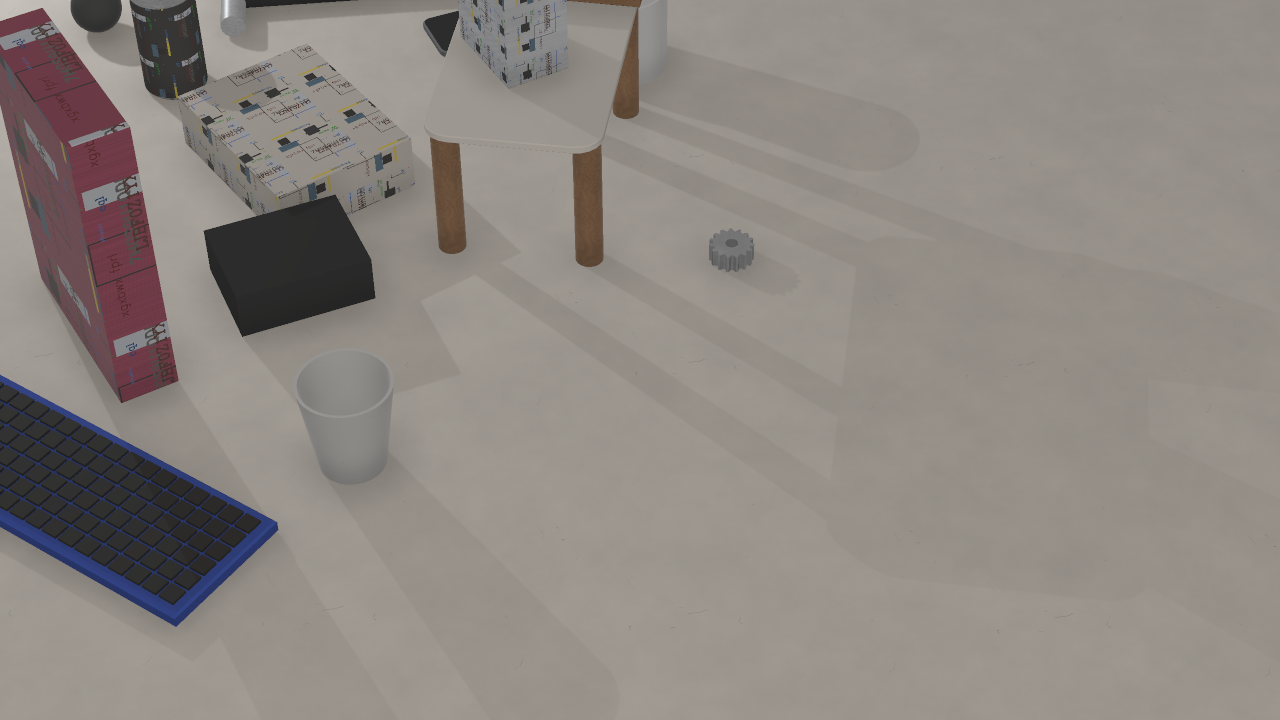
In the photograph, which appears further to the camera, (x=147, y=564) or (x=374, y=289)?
(x=374, y=289)

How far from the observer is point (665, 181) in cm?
236.7

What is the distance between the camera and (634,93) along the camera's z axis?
95.39 inches

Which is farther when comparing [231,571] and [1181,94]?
[1181,94]

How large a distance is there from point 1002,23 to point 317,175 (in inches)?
30.83

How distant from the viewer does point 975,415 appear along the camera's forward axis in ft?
6.964

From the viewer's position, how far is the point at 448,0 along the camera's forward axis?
8.521 feet

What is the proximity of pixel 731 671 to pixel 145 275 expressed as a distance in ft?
2.039

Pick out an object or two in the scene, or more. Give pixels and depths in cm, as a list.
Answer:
- gear [731,250]: 226.1 cm

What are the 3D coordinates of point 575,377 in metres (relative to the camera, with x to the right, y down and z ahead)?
(-0.059, 0.016, 2.161)

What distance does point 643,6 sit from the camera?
2.419 meters

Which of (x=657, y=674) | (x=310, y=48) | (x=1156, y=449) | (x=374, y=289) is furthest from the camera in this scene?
(x=310, y=48)

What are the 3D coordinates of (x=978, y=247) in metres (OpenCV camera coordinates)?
(0.329, -0.109, 2.291)

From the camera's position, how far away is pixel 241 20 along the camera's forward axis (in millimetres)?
2536

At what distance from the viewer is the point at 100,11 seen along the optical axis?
2.519 m

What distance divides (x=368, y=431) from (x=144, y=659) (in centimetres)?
26.8

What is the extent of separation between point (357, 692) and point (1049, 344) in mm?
732

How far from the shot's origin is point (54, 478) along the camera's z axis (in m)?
2.046
